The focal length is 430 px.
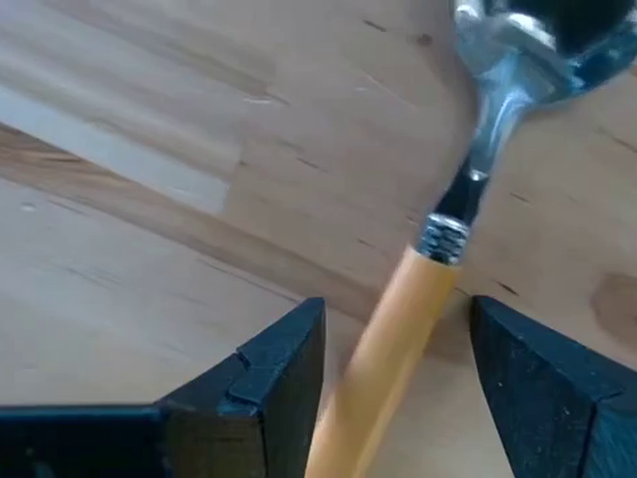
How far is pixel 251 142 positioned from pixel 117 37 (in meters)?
0.037

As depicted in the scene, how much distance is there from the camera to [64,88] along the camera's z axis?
0.352ft

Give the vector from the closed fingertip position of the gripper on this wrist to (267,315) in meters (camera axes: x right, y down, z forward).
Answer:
(-0.035, 0.002, 0.010)

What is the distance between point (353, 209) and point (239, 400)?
2.28 inches

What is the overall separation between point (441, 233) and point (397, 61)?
39 mm

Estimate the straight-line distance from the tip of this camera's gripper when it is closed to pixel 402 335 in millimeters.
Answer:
8

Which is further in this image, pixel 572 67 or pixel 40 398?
pixel 40 398

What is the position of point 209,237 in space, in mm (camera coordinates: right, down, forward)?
(-28, -1, 113)

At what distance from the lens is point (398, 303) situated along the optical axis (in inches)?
3.95

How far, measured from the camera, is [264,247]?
112 millimetres

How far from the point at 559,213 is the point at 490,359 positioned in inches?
1.55

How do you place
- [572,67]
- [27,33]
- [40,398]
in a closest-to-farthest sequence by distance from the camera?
[572,67]
[27,33]
[40,398]

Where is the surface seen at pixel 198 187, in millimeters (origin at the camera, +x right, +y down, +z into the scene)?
(-29, -13, 110)

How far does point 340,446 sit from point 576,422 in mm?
63

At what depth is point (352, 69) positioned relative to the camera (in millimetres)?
96

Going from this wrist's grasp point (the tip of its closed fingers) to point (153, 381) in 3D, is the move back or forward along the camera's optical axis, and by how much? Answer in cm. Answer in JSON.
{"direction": "forward", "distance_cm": 2.2}

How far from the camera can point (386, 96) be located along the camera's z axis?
3.80 inches

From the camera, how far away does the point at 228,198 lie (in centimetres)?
10.9

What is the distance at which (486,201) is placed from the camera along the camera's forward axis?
100 millimetres

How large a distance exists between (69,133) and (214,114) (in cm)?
3.7

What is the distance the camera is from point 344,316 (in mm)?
114

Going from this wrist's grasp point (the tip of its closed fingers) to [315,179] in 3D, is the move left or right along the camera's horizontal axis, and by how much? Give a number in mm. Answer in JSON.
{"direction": "left", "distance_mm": 22}

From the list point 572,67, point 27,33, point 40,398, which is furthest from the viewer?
point 40,398

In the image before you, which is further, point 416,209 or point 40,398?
point 40,398

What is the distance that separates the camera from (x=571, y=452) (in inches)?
2.41

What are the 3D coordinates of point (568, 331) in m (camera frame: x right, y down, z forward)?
(0.066, 0.024, 0.106)
